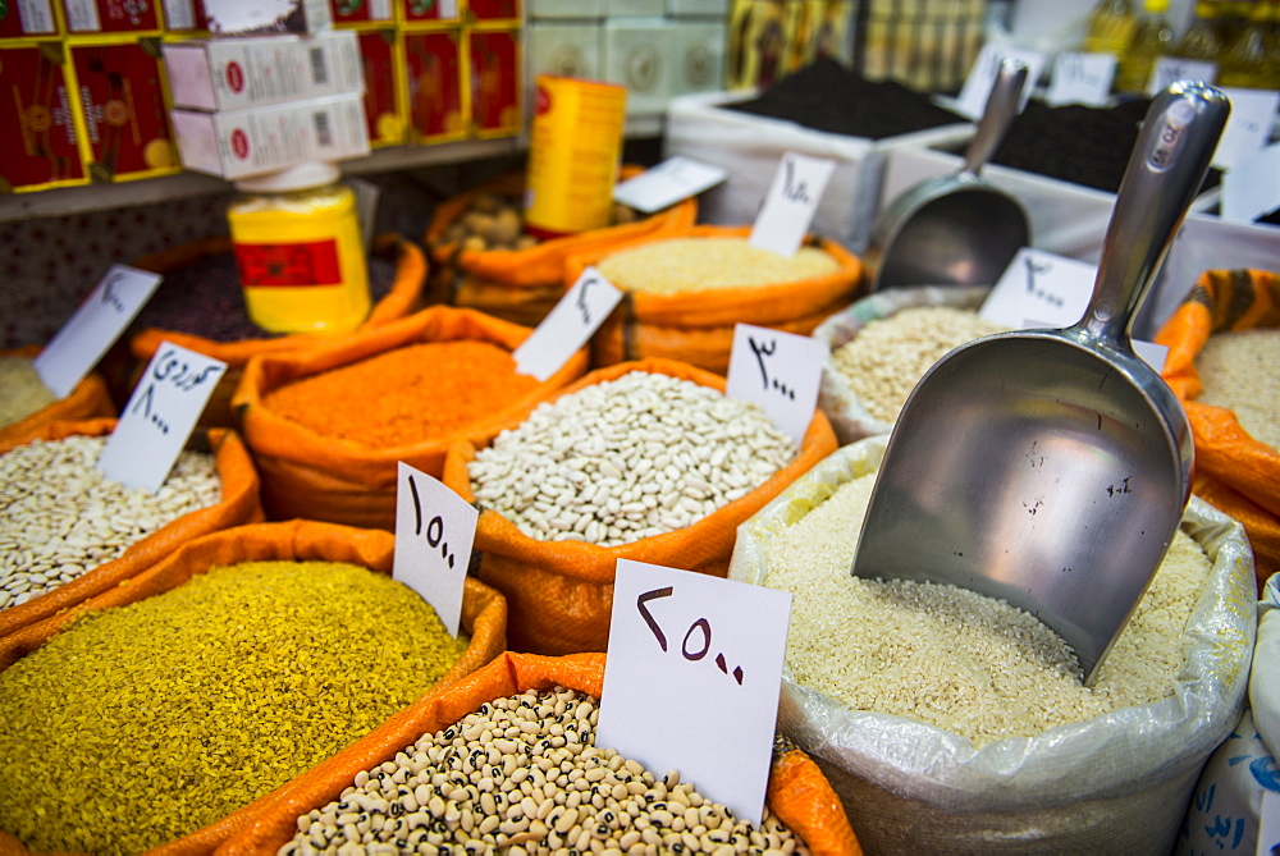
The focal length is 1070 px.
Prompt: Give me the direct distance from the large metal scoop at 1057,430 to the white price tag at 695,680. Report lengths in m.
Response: 0.248 m

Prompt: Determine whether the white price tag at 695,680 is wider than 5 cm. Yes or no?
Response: yes

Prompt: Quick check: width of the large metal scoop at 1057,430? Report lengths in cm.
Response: 15.9 cm

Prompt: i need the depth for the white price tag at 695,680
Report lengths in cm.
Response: 57.0 cm

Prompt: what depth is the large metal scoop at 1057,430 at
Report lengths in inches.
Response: 23.8 in

